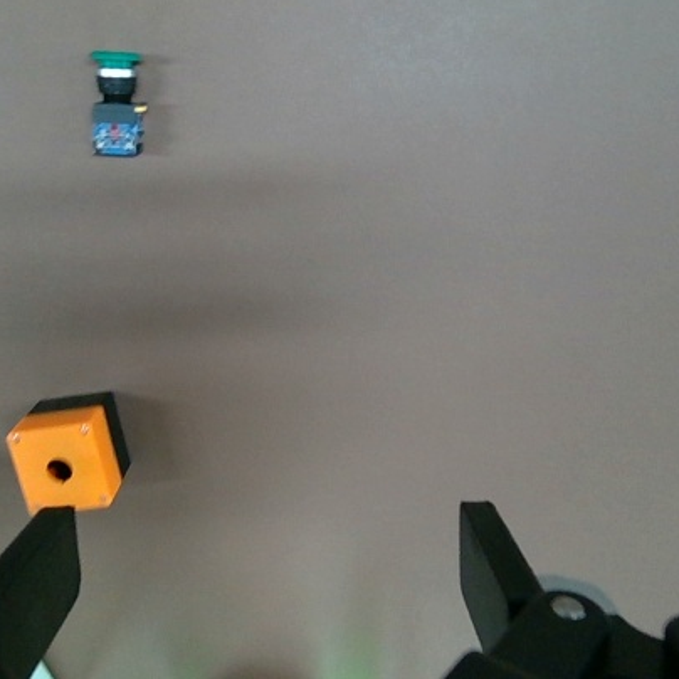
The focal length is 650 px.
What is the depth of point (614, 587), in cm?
63.9
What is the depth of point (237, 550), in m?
0.64
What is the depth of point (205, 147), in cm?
53.2
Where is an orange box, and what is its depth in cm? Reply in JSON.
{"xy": [66, 447], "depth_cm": 54.0}
